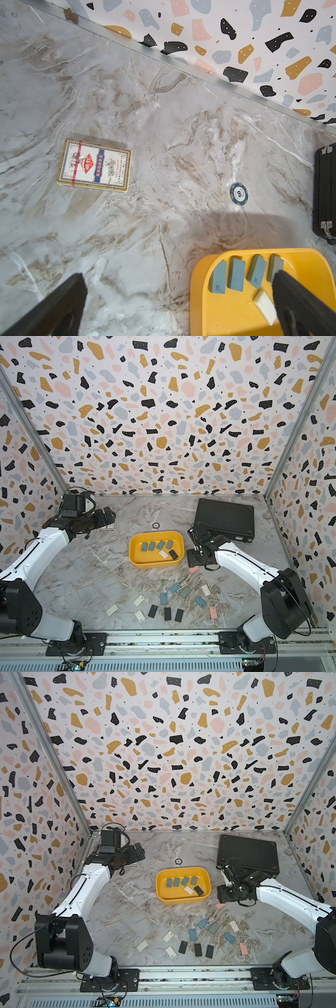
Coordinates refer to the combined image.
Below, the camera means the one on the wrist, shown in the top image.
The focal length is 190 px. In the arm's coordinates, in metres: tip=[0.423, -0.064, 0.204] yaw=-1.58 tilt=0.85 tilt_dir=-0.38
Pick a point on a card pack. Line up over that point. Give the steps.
Card pack: pixel (94, 165)
Spot straight below the gripper: (127, 254)
Gap right in the picture: about -0.056 m
Gap up in the picture: about 0.107 m
Picture right, in the arm's axes = (cos(yaw), sin(yaw)) = (cos(-1.58), sin(-1.58)) = (-0.009, -1.000)
Picture up, in the arm's axes = (-sin(yaw), cos(yaw)) = (1.000, -0.009)
Move = gap right * picture right + gap up * picture up = -0.056 * (-0.009, -1.000) + 0.107 * (1.000, -0.009) = (0.108, 0.055) m
Goal = tip + move = (0.423, -0.064) + (0.108, 0.055) = (0.531, -0.009) m
Length of the move = sqrt(0.108^2 + 0.055^2) = 0.121 m
Lined up already (within 0.02 m)? 0.121 >= 0.02, so no
